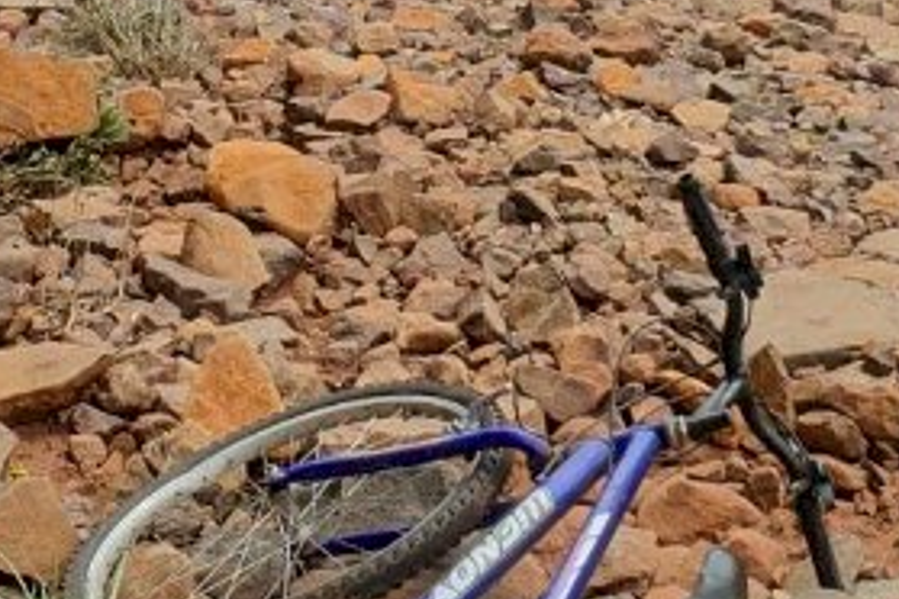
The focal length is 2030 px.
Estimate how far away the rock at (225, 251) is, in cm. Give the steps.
Edge pixels: (182, 239), (270, 274)
True span ≈ 19.8 cm
Span in the image = √((270 - 182)² + (274 - 239)²) = 95 px
Distance = focal length · true span / span in the image = 2030 · 19.8 / 95 = 423.1 cm
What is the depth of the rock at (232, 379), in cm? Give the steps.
Edge pixels: (227, 333), (227, 435)
True span ≈ 18.7 cm
Span in the image = 435 - 333 = 102 px
Distance = focal length · true span / span in the image = 2030 · 18.7 / 102 = 372.2 cm
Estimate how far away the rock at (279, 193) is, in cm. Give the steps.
Edge pixels: (208, 158), (337, 214)
True span ≈ 31.6 cm
Span in the image = √((337 - 208)² + (214 - 158)²) = 141 px
Distance = focal length · true span / span in the image = 2030 · 31.6 / 141 = 455.0 cm
